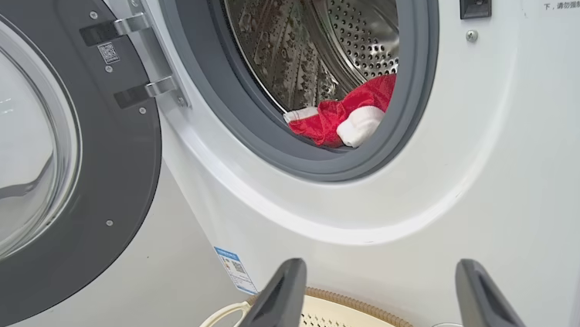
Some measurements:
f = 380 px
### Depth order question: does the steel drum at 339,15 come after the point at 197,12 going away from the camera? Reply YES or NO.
YES

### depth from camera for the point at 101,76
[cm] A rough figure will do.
53cm

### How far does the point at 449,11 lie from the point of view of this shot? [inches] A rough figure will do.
12in

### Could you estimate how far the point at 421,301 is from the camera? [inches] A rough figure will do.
17in

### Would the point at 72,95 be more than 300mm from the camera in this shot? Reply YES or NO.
YES

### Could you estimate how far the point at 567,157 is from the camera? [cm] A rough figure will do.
25cm

